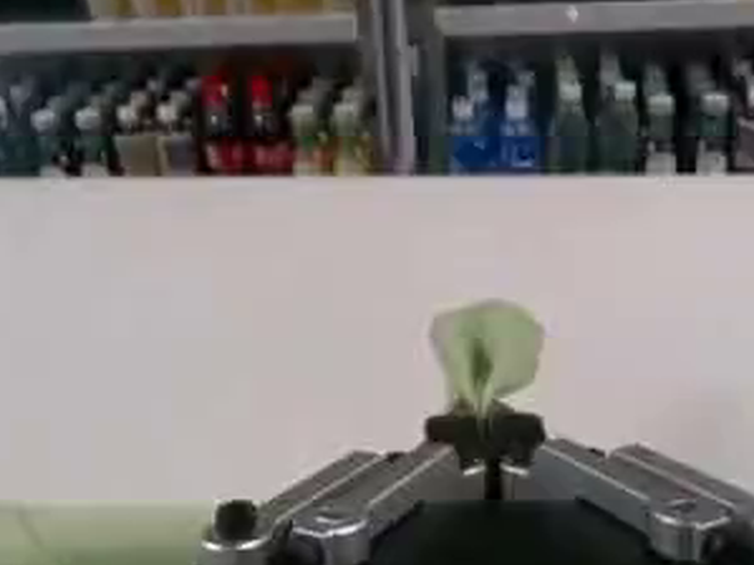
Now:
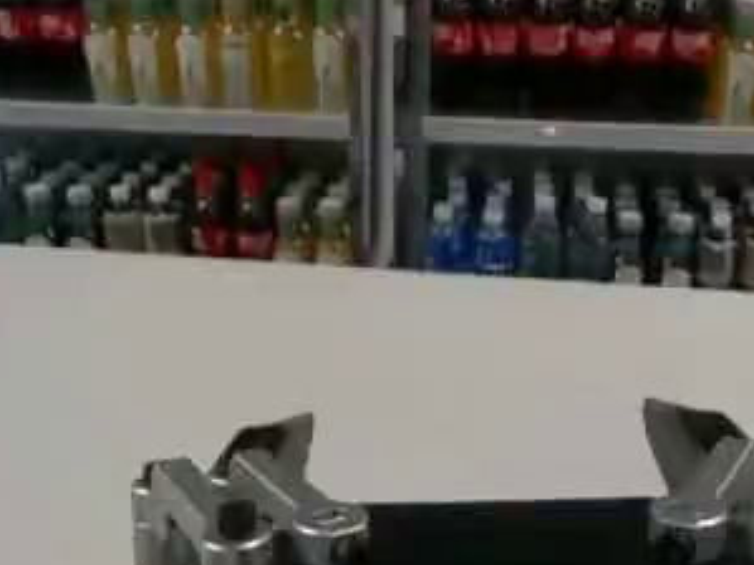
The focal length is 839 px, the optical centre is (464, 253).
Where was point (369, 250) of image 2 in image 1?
[390, 156]
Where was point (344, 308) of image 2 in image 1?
[359, 222]
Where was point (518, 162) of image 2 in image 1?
[539, 51]
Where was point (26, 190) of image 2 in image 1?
[34, 118]
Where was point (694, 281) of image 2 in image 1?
[731, 164]
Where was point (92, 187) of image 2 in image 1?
[100, 110]
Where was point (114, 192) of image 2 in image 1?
[123, 114]
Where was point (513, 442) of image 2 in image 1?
[550, 359]
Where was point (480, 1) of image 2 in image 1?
out of view
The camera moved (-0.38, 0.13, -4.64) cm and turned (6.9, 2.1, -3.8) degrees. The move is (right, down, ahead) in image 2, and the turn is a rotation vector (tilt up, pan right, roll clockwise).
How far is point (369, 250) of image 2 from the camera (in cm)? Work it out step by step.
Same point in image 1: (390, 156)
Lens distortion: small
With the camera's turn undone = (390, 156) rotated by (-6.9, -2.1, 3.8) degrees = (363, 252)
Disparity in x = 363 - 369 = -6 px, too small to triangulate
Depth ≈ 127.6 cm
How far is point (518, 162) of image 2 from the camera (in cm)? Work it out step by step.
Same point in image 1: (539, 51)
Lens distortion: small
With the camera's turn undone = (539, 51) rotated by (-6.9, -2.1, 3.8) degrees = (516, 160)
Disparity in x = 516 - 518 = -2 px, too small to triangulate
Depth ≈ 151.5 cm
